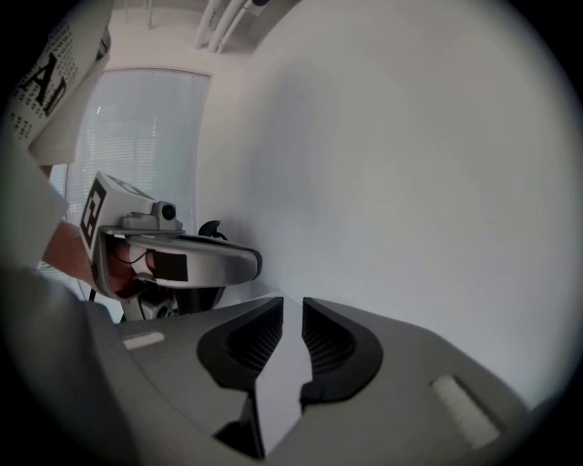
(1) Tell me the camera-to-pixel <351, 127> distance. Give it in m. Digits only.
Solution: 0.279
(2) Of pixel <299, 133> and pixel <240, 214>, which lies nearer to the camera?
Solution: pixel <299, 133>
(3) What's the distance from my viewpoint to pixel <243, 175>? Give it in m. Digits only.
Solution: 0.812
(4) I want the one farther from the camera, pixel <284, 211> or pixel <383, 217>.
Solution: pixel <284, 211>
